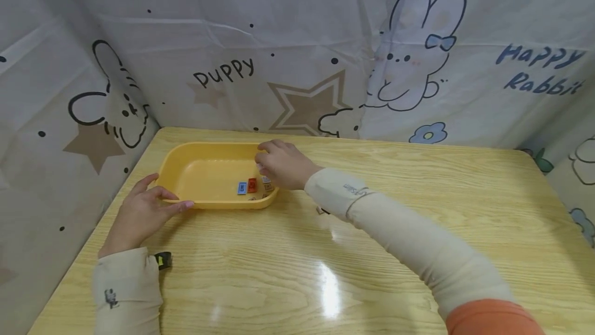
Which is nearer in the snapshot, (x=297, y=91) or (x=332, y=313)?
(x=332, y=313)

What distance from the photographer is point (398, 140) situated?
2.056 feet

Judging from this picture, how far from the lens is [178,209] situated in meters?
0.404

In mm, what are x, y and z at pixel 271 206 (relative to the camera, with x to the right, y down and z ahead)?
(-68, 93, 494)

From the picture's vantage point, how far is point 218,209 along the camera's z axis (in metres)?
0.478

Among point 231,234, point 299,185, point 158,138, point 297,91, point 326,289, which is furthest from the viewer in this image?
point 158,138

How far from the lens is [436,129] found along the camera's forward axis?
0.595 metres

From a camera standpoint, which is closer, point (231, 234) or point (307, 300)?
point (307, 300)

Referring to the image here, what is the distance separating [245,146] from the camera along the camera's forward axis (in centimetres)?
56.0

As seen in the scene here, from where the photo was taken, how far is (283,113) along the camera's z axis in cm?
56.4

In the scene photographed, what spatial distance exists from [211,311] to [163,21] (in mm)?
562

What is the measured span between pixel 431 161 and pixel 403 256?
422 mm

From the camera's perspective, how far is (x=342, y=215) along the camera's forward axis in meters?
0.312

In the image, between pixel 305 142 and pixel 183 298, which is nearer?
pixel 183 298

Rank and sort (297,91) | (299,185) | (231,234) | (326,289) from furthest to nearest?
(297,91) → (231,234) → (326,289) → (299,185)

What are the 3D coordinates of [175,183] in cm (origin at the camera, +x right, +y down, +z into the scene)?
(-27.8, 3.7, 50.4)

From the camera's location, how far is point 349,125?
0.593 metres

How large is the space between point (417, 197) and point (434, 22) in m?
0.379

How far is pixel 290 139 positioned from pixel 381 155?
245mm

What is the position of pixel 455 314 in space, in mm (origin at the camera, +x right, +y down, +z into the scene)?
(137, 146, 207)

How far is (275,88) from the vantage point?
1.656 ft

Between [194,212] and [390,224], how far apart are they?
15.48 inches

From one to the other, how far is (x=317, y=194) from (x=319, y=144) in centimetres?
32.2
